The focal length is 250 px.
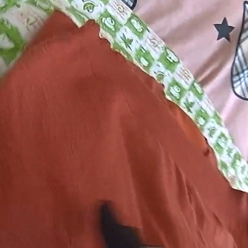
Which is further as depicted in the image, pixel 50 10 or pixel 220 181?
pixel 220 181

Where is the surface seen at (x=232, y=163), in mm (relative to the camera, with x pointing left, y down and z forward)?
(-255, 81, 520)

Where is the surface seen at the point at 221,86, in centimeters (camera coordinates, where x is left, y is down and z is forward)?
(-20.4, -7.7, 47.8)

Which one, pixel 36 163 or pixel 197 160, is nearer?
pixel 36 163

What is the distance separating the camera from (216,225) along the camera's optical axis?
315 mm

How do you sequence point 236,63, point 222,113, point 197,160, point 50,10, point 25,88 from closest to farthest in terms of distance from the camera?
point 25,88
point 50,10
point 197,160
point 236,63
point 222,113

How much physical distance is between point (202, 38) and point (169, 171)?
29.0 centimetres

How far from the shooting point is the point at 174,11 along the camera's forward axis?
1.341ft

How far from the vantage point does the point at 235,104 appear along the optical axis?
0.50m

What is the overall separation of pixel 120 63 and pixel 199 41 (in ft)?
0.82

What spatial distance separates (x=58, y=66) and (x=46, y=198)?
0.10m

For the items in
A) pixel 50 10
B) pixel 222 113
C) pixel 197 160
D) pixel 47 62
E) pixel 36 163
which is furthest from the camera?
pixel 222 113

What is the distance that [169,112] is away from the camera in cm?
32.0

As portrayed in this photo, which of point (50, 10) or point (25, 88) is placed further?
point (50, 10)

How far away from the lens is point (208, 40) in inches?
17.03

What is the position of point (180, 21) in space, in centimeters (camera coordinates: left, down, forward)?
(-11.4, -18.1, 41.8)

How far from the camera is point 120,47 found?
0.35 meters

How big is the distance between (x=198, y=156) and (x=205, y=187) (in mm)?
45

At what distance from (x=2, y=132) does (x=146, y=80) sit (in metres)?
0.23

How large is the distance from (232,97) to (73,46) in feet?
1.32

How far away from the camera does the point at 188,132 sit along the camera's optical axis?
348 millimetres

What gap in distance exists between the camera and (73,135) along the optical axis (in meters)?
0.15

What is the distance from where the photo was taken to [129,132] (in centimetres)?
22.2
